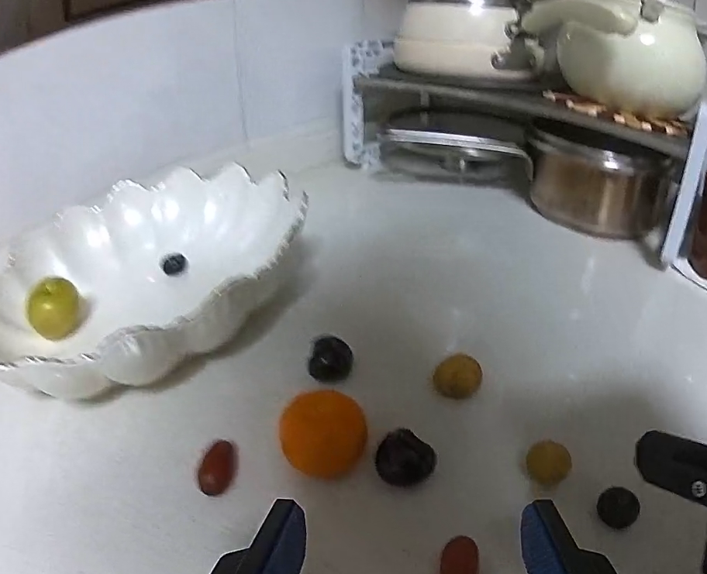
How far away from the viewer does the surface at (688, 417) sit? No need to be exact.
0.24 m.
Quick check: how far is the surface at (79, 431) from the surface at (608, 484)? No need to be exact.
0.32 m.
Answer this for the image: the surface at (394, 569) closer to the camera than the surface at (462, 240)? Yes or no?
Yes.
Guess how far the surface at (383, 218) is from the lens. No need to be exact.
0.48 m.
